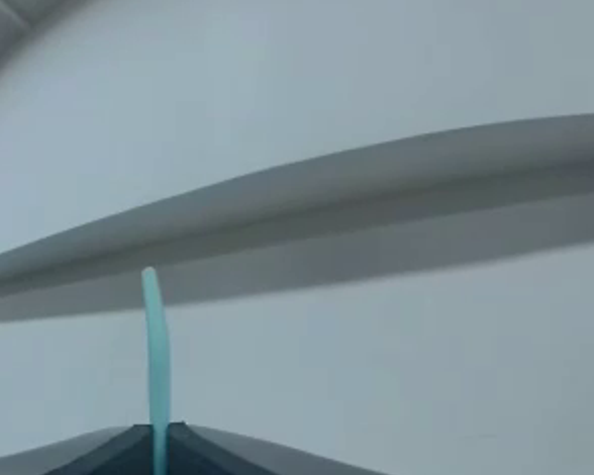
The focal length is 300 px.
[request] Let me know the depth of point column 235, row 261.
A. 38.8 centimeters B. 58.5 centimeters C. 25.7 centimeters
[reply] B. 58.5 centimeters
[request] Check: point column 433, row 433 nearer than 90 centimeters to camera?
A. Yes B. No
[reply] A. Yes
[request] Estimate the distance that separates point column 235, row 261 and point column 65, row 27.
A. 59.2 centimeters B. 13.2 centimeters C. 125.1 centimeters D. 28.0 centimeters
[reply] C. 125.1 centimeters
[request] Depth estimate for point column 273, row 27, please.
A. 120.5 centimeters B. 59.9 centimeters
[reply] B. 59.9 centimeters
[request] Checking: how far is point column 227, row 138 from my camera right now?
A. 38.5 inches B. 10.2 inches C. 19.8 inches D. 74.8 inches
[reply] C. 19.8 inches
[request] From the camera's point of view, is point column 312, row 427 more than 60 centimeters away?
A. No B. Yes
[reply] A. No
